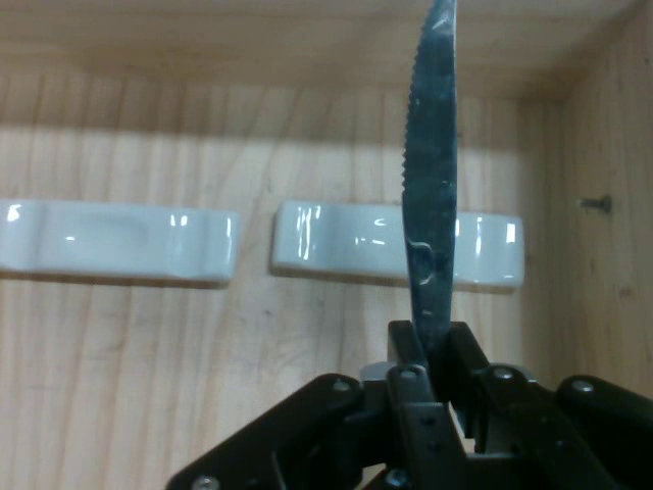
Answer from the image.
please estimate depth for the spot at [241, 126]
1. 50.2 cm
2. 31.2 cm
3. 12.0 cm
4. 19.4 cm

2

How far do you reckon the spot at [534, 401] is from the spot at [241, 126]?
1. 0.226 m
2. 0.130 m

1

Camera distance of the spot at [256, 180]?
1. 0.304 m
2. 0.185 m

1

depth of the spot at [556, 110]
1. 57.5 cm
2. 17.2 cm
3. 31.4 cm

3

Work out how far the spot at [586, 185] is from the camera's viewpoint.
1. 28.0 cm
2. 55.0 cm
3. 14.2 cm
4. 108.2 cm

1

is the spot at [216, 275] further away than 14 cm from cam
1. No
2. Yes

2

